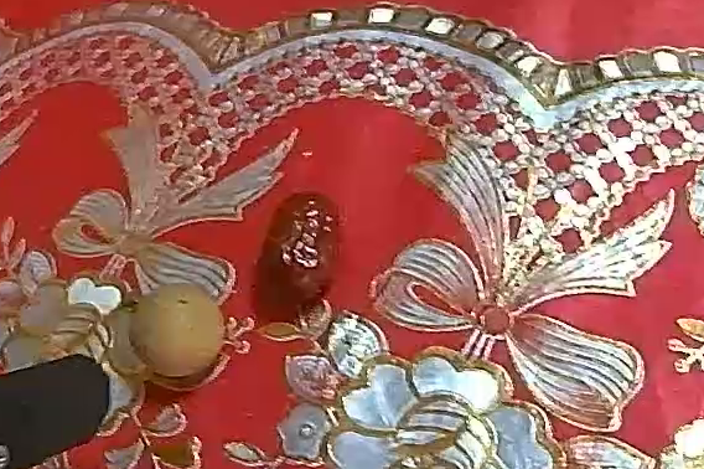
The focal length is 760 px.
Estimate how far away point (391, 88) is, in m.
0.214
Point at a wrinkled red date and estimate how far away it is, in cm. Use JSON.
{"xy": [301, 251], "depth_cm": 18.3}
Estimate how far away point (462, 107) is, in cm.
20.5
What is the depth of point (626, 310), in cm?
17.3
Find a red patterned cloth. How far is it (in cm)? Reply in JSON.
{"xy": [693, 262], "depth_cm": 17.4}
